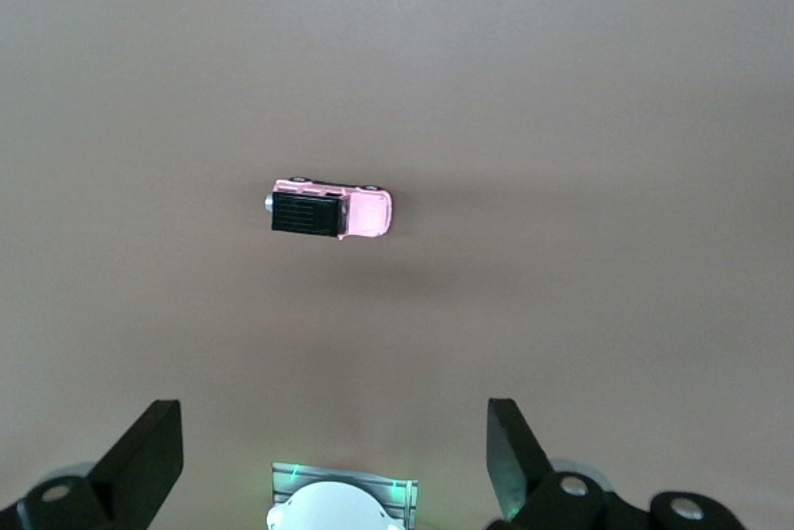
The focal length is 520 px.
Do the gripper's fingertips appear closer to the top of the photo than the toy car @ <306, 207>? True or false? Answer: False.
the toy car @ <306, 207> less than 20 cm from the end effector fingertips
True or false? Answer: False.
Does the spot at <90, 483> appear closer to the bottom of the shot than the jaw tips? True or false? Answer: True.
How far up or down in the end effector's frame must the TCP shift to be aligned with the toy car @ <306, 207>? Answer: 3.7 cm up.
